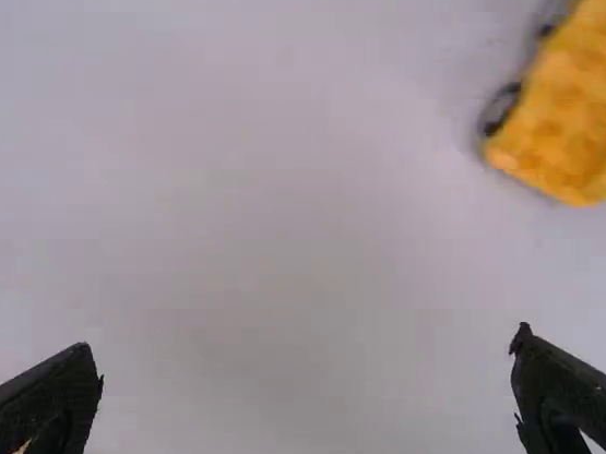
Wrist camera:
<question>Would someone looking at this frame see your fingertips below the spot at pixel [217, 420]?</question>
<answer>No.</answer>
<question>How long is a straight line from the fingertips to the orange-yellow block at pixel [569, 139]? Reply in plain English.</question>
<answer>Distance from the fingertips to the orange-yellow block at pixel [569, 139]: 15.5 centimeters.</answer>
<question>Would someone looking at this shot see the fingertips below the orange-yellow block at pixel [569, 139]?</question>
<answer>Yes.</answer>
